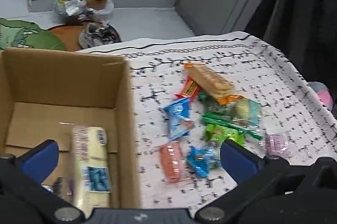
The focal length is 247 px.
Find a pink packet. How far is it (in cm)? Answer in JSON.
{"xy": [171, 161], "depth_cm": 29.5}
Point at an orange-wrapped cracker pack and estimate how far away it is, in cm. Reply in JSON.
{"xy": [212, 82], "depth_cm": 35.9}
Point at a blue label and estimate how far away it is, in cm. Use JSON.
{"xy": [99, 180], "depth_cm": 23.8}
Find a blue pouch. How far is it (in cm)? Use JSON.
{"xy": [177, 119], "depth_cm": 33.0}
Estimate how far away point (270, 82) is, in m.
0.458
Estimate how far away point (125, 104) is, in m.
0.261
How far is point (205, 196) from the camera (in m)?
0.284
